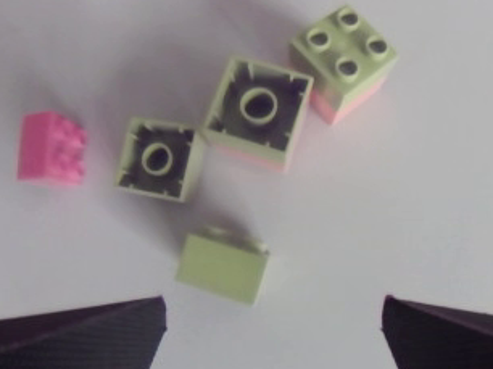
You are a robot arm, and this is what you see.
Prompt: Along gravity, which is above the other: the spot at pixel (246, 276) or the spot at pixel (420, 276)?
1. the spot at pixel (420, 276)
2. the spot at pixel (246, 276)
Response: 2

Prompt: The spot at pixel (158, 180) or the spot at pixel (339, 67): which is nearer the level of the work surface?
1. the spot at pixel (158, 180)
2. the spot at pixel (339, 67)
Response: 1

